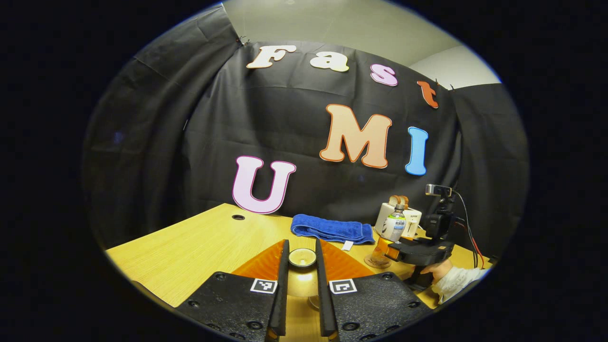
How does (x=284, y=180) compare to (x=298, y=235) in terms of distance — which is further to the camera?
(x=284, y=180)

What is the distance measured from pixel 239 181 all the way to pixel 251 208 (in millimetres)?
170

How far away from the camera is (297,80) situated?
72.2cm

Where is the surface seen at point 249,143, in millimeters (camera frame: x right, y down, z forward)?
(-289, -192, 761)

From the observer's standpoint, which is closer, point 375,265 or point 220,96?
point 375,265

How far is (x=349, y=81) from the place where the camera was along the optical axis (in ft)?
2.26

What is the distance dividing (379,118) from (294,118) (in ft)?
1.44

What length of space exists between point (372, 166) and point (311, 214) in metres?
0.40

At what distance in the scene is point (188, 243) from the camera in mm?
277

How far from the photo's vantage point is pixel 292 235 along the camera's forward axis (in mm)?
513

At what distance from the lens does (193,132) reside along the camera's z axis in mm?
613

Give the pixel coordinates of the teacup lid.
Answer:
[302,257]

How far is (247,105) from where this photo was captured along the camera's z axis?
75.6cm

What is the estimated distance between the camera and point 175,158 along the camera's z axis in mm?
551

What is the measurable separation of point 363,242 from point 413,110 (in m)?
0.87

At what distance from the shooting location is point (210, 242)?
1.086ft

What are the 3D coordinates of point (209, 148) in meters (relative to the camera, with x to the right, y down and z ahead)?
(-0.508, -0.162, 0.699)

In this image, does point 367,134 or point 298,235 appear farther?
point 367,134
